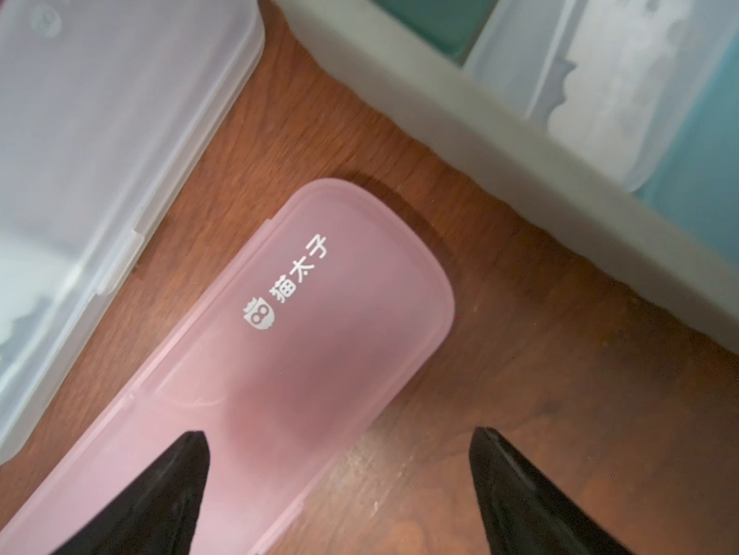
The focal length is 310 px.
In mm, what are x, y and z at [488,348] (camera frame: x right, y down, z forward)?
(49, 27, 134)

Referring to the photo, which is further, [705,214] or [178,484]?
[705,214]

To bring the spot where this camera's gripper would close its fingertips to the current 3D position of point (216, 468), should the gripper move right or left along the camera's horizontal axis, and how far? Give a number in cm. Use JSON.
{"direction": "left", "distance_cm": 5.6}

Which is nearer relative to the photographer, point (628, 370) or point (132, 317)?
point (132, 317)

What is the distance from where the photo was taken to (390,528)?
5.23 inches

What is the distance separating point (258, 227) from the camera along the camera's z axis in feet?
0.395

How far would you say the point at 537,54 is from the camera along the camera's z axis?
11.2 centimetres

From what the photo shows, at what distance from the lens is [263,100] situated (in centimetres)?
11.7

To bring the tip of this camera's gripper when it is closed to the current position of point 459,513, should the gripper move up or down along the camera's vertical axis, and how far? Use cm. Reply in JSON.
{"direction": "down", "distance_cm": 4.3}

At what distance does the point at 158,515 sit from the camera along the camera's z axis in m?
0.065

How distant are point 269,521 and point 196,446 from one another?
68mm

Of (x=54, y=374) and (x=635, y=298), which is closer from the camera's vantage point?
(x=54, y=374)

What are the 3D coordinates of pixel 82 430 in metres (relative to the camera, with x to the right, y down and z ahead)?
(-0.118, 0.058, 0.119)

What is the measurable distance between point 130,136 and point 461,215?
132mm

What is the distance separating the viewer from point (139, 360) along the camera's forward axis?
11.8 centimetres

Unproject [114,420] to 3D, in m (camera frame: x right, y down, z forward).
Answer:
(-0.103, 0.053, 0.118)

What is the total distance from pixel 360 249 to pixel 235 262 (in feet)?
0.164

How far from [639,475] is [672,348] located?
54 mm

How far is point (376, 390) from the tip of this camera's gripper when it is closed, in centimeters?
3.6

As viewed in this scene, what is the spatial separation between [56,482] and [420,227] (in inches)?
6.97

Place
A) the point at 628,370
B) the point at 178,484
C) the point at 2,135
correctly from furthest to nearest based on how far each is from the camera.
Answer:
1. the point at 628,370
2. the point at 2,135
3. the point at 178,484

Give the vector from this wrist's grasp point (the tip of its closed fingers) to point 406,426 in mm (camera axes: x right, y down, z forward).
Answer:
(21, 8, 37)

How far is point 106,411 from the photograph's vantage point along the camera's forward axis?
0.385 feet

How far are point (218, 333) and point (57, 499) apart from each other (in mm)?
92

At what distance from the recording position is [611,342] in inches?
5.45

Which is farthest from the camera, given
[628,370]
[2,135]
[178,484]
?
[628,370]

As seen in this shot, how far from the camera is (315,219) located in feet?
0.402
